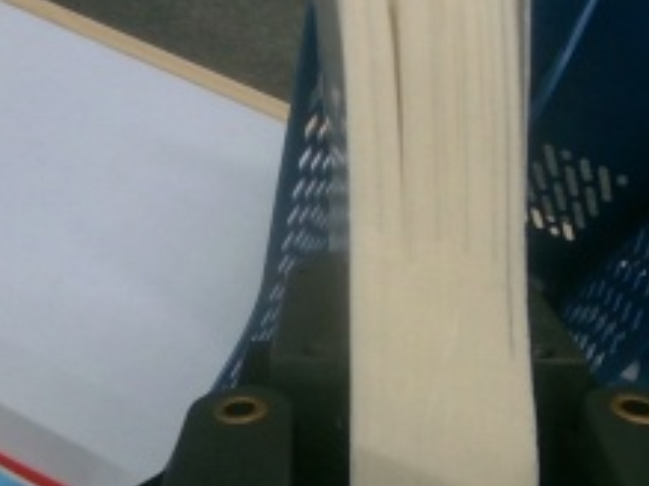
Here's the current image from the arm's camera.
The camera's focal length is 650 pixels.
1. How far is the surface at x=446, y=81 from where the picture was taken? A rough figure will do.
3 inches
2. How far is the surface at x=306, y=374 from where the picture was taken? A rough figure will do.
3 inches
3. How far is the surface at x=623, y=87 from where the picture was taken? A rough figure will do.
11 inches
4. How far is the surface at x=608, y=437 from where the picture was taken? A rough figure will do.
3 inches
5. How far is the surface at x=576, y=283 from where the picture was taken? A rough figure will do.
17 inches
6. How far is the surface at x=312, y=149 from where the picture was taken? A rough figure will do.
11 inches
